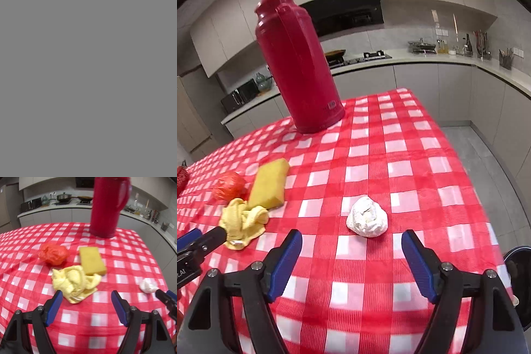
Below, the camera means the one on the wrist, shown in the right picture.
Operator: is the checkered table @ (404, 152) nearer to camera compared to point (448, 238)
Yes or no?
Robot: No
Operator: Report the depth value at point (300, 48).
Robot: Depth: 0.237 m.
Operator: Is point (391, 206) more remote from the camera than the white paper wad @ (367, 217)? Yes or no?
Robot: Yes
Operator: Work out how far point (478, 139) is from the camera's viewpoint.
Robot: Depth: 1.404 m.
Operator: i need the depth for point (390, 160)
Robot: Approximately 0.250 m.
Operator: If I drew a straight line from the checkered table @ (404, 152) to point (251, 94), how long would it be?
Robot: ~2.164 m
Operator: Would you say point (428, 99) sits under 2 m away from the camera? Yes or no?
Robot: Yes
